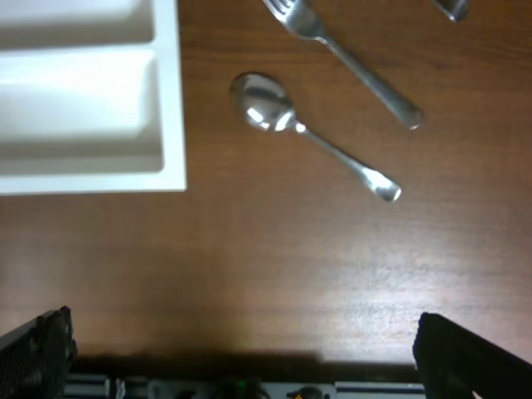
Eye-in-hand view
wrist frame vert delta from the tool axis to the metal utensil at pixel [296, 21]: 8.2 cm up.
wrist frame vert delta from the tool axis to the grey metal handle at pixel [407, 112]: 0.5 cm up.
wrist frame vert delta from the tool axis to the spoon at pixel [262, 103]: 1.2 cm up.
